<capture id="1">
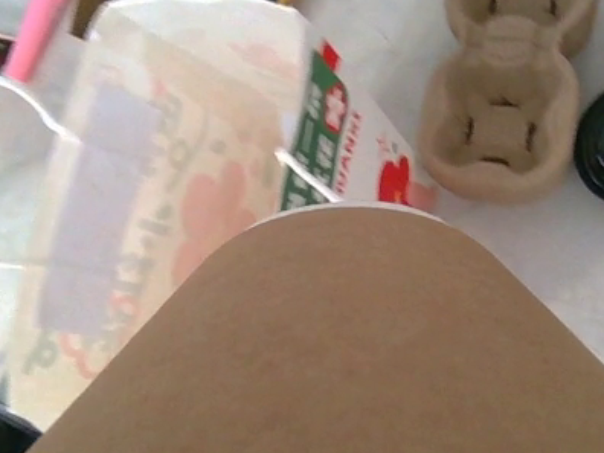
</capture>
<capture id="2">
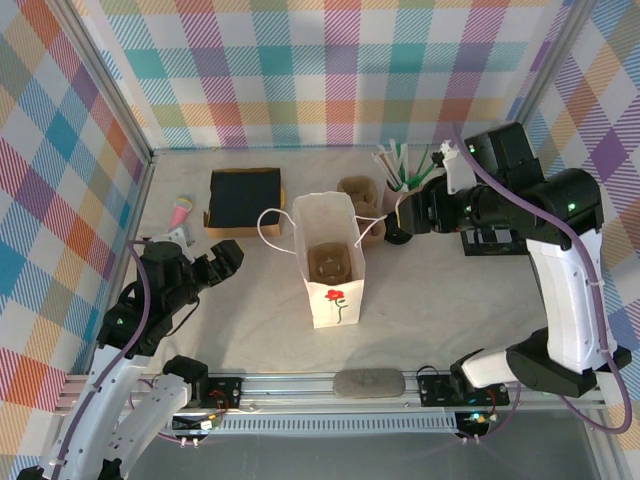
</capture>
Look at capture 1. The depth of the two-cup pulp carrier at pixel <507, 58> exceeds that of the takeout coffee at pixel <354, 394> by 14.3 inches.
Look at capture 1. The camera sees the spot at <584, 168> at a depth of 17.1 inches.
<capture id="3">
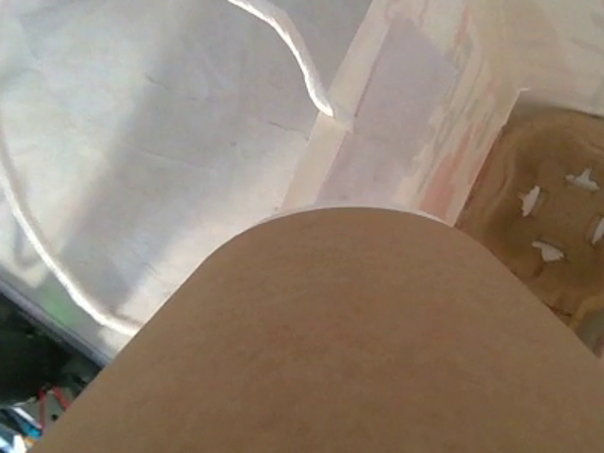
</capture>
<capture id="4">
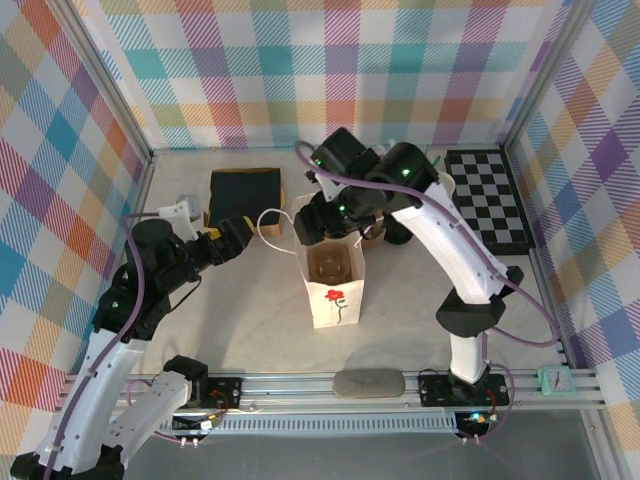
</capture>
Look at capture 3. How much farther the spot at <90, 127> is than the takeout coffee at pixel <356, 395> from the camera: 17.6 inches.
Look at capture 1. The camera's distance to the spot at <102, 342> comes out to 12.6 inches.
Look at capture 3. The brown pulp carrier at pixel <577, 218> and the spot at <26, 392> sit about 16.8 inches from each other.
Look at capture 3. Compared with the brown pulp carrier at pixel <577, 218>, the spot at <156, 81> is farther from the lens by 5.0 inches.
